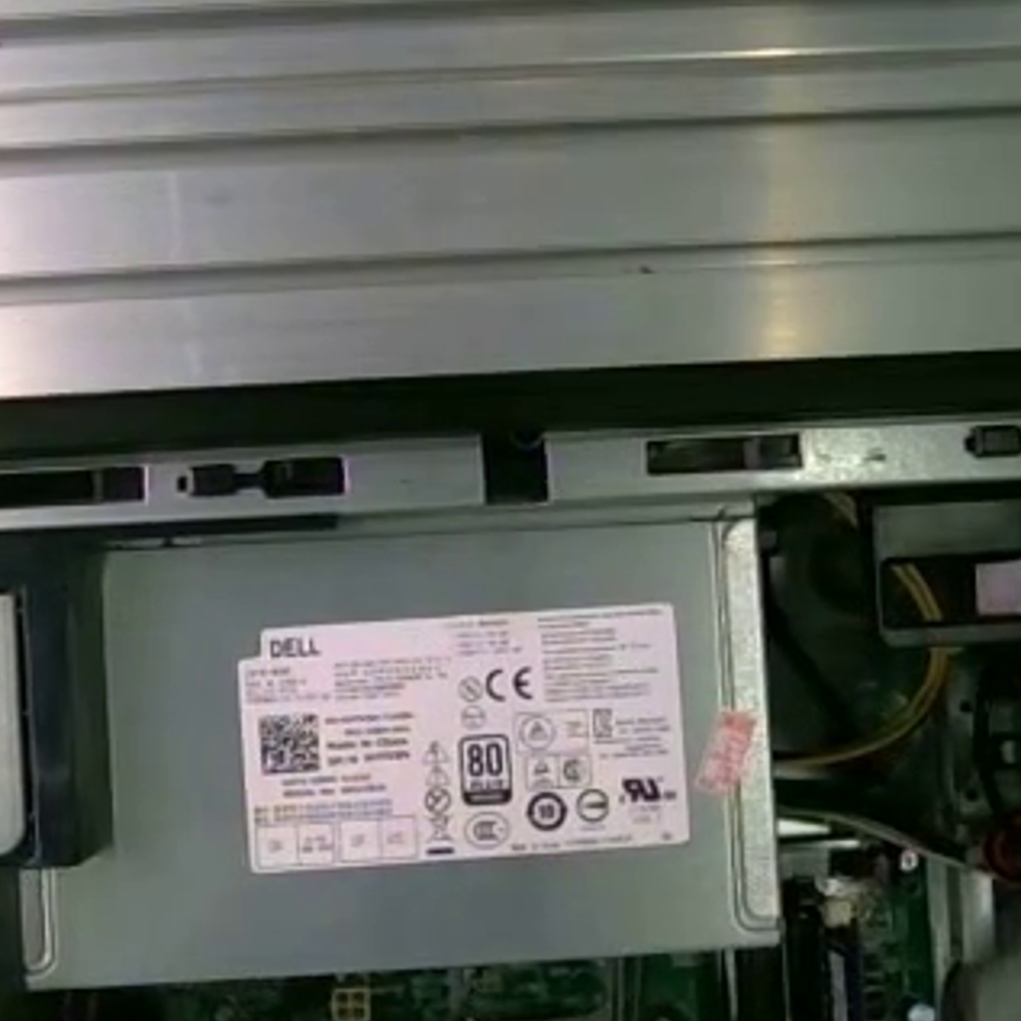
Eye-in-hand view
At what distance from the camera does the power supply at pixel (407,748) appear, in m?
around 0.224 meters
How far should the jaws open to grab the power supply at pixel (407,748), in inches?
around 3.0 inches
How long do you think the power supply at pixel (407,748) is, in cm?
around 11.3 centimeters
